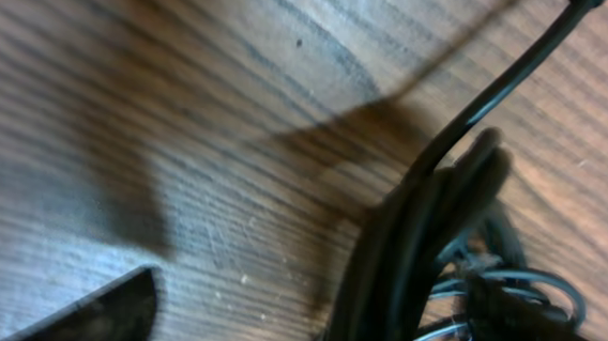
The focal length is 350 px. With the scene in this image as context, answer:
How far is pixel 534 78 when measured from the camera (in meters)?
0.112

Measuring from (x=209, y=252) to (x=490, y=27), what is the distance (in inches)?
4.29

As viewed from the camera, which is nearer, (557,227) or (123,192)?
(123,192)

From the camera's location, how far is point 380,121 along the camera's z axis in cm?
10.4

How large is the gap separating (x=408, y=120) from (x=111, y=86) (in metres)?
0.081

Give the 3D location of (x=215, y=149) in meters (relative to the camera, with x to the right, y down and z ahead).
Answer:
(-0.024, -0.006, 0.095)

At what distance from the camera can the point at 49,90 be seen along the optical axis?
0.080 meters

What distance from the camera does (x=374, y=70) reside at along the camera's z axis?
0.318ft

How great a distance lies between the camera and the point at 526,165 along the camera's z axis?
126mm

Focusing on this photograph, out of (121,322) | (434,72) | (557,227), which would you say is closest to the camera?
(121,322)

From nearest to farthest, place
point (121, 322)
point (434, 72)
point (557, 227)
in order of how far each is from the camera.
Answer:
point (121, 322) → point (434, 72) → point (557, 227)

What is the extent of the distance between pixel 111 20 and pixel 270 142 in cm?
4.7

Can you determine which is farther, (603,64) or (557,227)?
(557,227)

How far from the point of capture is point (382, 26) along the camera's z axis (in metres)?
0.092

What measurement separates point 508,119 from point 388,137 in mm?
45

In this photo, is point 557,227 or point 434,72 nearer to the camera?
point 434,72

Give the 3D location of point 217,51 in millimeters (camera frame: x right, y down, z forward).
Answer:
(-21, -29, 85)

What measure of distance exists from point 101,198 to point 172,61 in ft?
0.136

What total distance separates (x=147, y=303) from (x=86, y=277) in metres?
0.025

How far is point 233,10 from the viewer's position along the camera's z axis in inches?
3.25

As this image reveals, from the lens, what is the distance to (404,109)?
4.11 inches

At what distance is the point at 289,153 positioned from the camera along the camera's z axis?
10.1 centimetres

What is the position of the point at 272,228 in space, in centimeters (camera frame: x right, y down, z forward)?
(-1.0, 1.8, 11.0)
